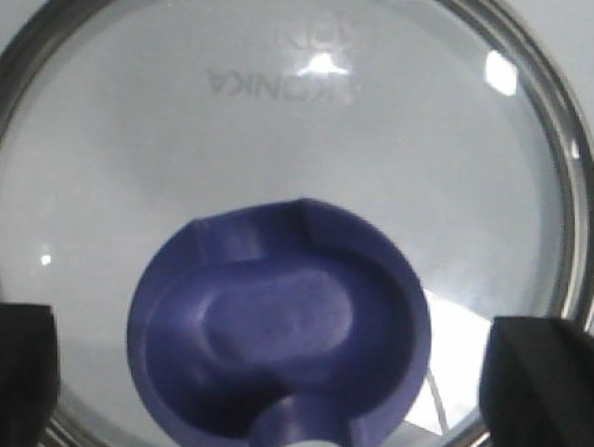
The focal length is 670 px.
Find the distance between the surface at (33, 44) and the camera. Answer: 0.174 m
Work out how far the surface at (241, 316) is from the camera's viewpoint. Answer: 0.143 m
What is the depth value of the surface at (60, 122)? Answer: 0.183 m
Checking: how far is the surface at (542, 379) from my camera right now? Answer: 0.092 m
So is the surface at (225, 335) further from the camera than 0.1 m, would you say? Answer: Yes
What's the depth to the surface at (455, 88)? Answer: 0.183 m
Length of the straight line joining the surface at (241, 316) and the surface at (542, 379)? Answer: 0.068 m
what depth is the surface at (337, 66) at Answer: 0.181 m
